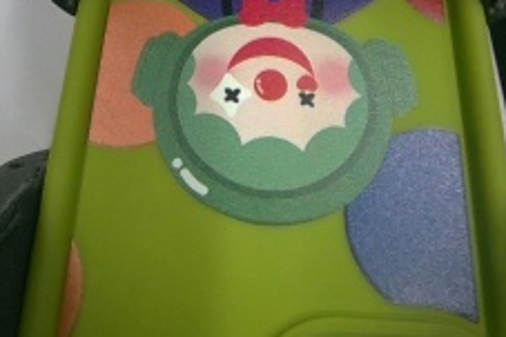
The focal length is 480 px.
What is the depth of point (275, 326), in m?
0.063
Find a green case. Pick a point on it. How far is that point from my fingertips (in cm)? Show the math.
Where the fingertips would meet: at (257, 172), depth ≈ 11.2 cm
Green case: at (277, 251), depth ≈ 6.7 cm
Ahead = object depth - fingertip depth = 6.7 - 11.2 = -4.5 cm
Right of the fingertips ≈ -0.2 cm
Down from the fingertips ≈ 0.8 cm
Total distance = √(ahead² + right² + down²) = √((-4.5)² + (-0.2)² + 0.8²) = 4.6 cm
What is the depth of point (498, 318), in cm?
6.2
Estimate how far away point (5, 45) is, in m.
0.177
